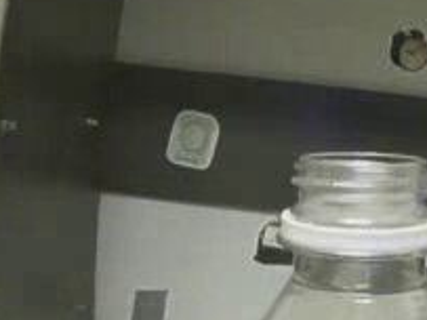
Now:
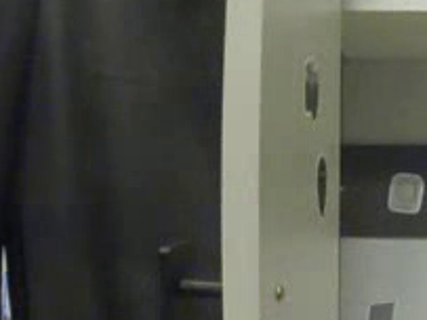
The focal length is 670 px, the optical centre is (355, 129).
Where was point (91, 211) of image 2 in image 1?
out of view
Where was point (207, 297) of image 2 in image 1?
out of view
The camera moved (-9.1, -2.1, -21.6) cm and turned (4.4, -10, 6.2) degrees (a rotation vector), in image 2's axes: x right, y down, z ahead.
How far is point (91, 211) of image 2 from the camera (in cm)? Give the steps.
Same point in image 1: out of view, so can't triangulate
Estimated depth ≈ 81.0 cm
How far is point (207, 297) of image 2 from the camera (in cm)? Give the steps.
Same point in image 1: out of view, so can't triangulate
Estimated depth ≈ 82.8 cm
